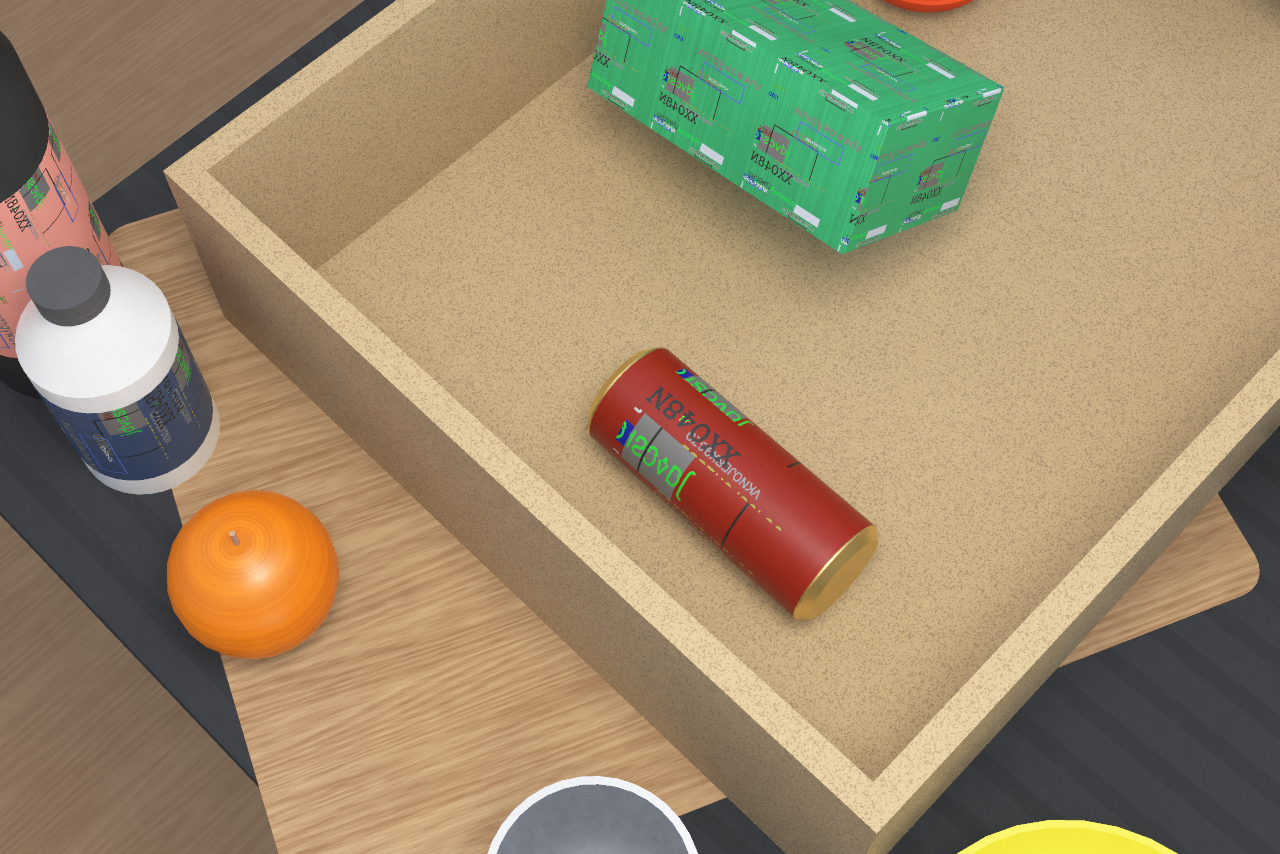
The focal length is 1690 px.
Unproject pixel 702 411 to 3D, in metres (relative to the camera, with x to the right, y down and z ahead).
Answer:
(0.027, -0.007, 0.736)

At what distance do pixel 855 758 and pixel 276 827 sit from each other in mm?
246

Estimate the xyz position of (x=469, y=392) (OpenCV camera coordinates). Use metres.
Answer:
(-0.081, -0.016, 0.800)

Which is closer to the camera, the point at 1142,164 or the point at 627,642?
the point at 627,642

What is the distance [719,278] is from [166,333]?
269mm

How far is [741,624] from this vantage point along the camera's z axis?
74.7cm

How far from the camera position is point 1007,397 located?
799 millimetres

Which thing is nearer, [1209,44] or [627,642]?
[627,642]

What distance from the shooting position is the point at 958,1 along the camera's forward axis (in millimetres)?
881

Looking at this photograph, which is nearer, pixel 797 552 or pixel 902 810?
pixel 902 810

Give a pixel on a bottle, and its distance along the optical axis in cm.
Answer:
(115,372), 69.4 cm

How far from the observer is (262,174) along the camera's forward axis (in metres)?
0.75

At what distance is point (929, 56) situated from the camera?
75.5 cm

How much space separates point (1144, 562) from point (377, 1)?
500 millimetres

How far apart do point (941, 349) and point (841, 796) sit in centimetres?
28.4

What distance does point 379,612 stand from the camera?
0.75 m

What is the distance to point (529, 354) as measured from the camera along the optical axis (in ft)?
2.66

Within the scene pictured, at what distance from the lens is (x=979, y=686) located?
0.61m
